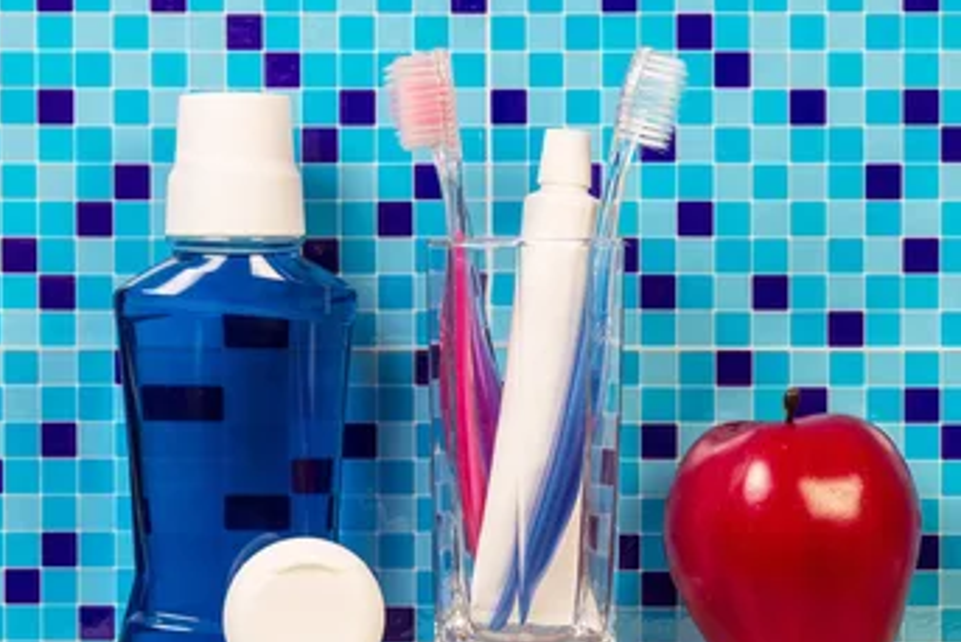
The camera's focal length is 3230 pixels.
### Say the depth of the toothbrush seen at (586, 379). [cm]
102.8cm

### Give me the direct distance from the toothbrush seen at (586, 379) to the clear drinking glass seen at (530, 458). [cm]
3.1cm

